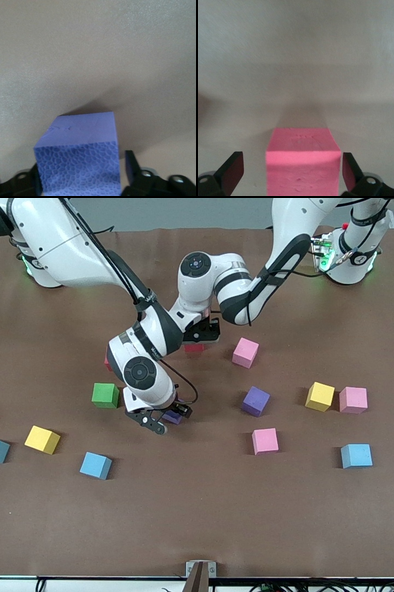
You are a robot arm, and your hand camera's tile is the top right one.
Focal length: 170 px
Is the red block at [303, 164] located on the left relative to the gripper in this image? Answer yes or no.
No.

